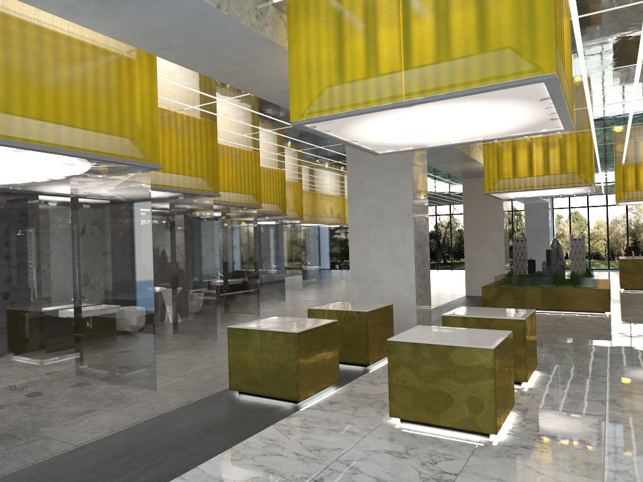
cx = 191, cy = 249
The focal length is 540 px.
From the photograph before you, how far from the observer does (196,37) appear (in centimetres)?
738

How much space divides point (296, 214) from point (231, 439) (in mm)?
22452

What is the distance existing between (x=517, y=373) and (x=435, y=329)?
7.12 feet

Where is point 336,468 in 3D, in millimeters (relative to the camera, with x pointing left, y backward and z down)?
(-1585, -5867, 2403)

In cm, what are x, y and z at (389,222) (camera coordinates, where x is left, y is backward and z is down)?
(-487, -1320, -66)

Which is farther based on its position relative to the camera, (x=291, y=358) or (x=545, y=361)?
(x=545, y=361)

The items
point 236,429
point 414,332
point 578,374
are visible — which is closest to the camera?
point 236,429

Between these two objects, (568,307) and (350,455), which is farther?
(568,307)

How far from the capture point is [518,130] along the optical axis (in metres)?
8.31

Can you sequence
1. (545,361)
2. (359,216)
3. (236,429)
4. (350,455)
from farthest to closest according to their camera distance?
(359,216) → (545,361) → (236,429) → (350,455)

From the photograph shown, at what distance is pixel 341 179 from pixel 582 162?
39.0ft

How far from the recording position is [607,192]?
1590 inches

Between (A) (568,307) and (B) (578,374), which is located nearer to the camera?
(B) (578,374)

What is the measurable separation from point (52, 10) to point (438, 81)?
4656 mm

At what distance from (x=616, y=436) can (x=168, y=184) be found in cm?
935

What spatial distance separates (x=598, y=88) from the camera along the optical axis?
12.3m

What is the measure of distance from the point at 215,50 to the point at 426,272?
8.78 metres

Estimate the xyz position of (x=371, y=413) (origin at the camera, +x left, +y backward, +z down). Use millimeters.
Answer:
(-2600, -7761, 2378)

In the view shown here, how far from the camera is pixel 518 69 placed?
5.76 m

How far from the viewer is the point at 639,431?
6747 millimetres

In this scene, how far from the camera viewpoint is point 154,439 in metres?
6.94

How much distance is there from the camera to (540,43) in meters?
5.63

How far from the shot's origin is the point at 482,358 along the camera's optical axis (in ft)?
21.5
